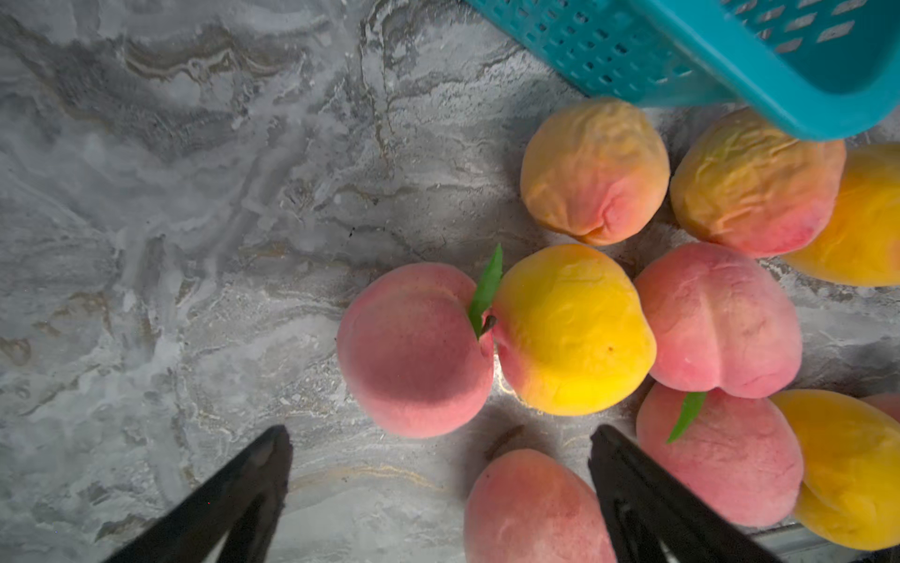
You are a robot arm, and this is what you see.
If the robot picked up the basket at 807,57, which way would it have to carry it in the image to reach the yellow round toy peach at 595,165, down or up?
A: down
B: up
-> A
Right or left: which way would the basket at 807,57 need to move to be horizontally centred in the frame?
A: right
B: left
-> B
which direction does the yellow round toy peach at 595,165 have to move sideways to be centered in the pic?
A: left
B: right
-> A
